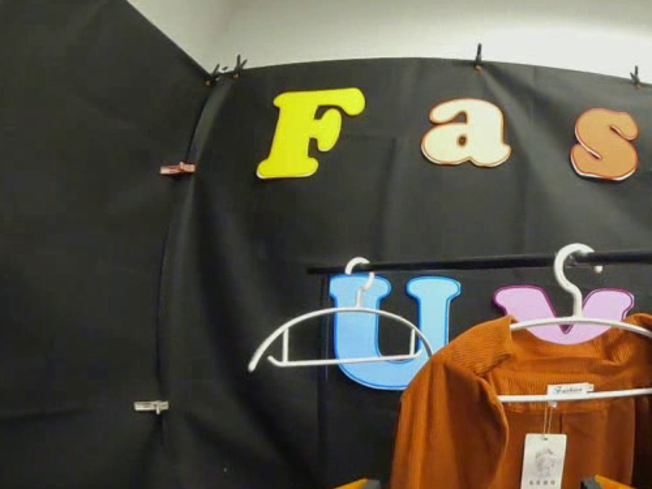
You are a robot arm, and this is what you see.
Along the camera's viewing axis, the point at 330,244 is 1076 millimetres out.
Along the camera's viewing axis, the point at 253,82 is 1295 millimetres out.
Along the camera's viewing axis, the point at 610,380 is 378 millimetres out.
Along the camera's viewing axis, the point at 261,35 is 1437 millimetres out.
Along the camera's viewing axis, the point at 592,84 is 987 millimetres out.
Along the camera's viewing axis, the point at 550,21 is 1158 millimetres out.
